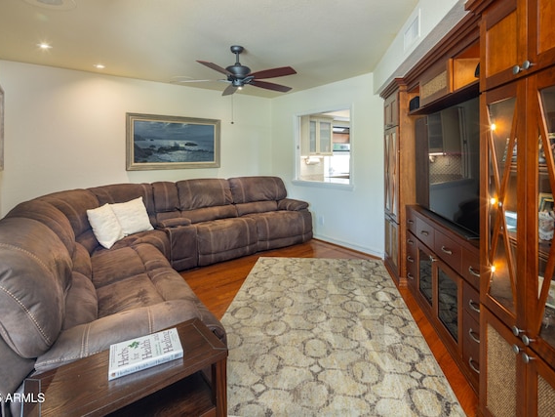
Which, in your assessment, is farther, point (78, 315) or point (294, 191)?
point (294, 191)

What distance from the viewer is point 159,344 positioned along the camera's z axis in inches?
49.6

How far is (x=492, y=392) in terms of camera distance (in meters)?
1.45

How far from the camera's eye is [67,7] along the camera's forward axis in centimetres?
246

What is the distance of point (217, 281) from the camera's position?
362cm

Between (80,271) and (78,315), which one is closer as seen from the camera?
(78,315)

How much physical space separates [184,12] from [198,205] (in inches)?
109

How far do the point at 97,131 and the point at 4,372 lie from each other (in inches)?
153

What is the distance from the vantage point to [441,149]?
2.46 meters

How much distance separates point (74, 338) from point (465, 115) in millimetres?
2475

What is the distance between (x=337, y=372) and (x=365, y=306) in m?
1.00

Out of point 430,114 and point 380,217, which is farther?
point 380,217

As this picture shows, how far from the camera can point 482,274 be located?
4.96 ft

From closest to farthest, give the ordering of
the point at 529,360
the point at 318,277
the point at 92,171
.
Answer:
the point at 529,360
the point at 318,277
the point at 92,171

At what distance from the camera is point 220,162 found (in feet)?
18.1

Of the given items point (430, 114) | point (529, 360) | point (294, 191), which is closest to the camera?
point (529, 360)

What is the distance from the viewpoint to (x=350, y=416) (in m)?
1.63

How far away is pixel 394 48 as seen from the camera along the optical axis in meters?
3.13

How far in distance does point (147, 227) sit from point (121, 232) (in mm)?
386

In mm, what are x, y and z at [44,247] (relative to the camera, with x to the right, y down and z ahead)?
(-1167, 196, 1613)

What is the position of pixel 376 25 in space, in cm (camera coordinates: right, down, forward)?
(91, -166, 284)

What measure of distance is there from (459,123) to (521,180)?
111 centimetres

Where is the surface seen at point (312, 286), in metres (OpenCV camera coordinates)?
(0.38, 0.83, 3.35)
